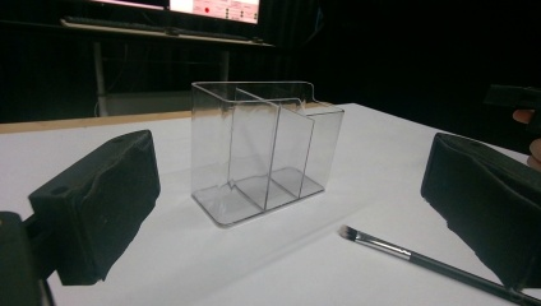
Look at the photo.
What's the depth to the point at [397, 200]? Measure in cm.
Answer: about 29.0cm
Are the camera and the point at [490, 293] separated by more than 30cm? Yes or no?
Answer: no
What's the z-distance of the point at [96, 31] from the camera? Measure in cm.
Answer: about 94.7cm
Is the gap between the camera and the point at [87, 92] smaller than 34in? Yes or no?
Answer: no
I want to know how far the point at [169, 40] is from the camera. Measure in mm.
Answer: about 1114mm
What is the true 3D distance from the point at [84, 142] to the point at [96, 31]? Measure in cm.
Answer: about 83.3cm
